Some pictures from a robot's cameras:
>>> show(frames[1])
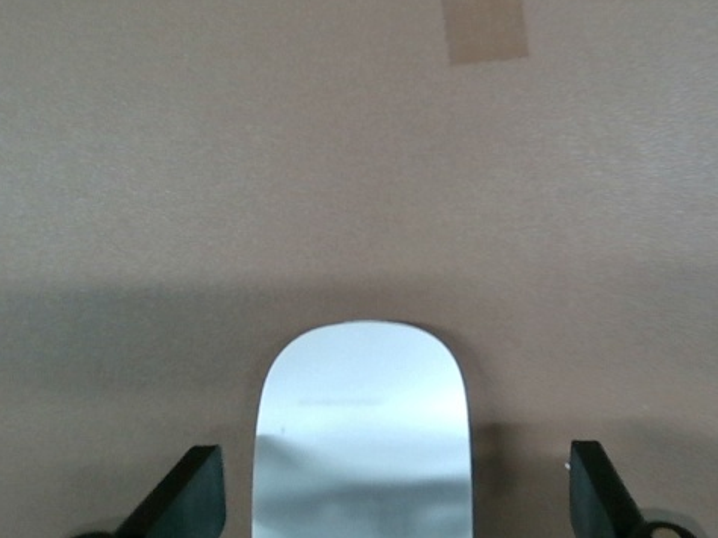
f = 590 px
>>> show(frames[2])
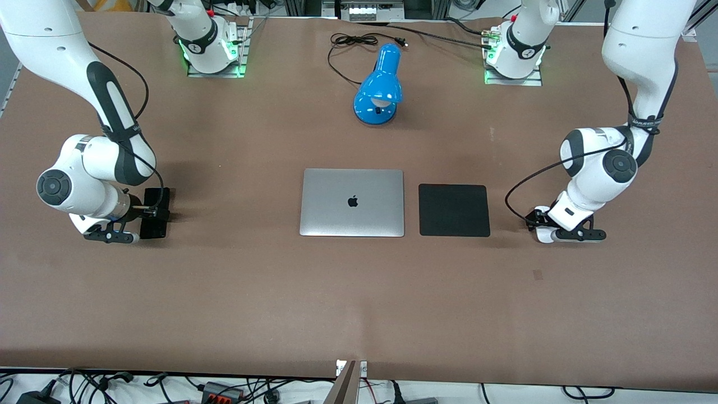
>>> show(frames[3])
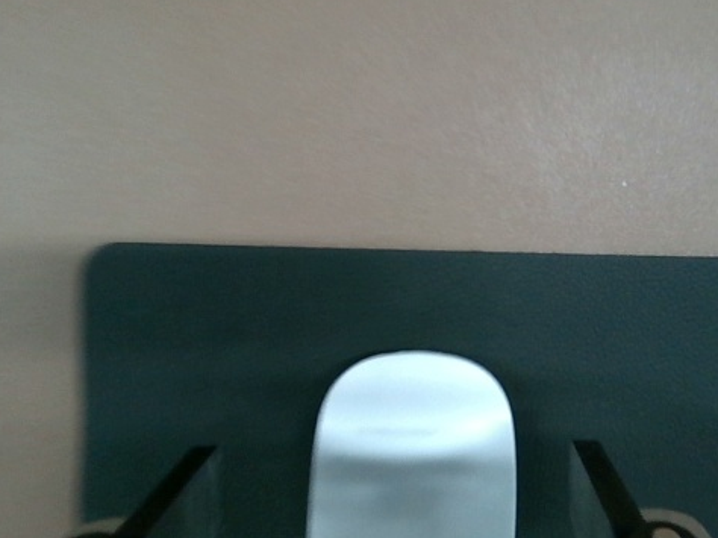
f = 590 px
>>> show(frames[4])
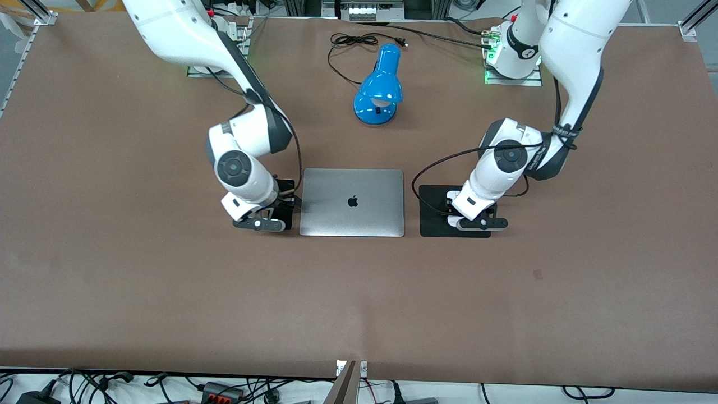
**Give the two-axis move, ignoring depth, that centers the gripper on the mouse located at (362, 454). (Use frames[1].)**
left 0.9 centimetres, then up 0.5 centimetres

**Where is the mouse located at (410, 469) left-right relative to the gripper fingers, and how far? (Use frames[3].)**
right 0.3 centimetres

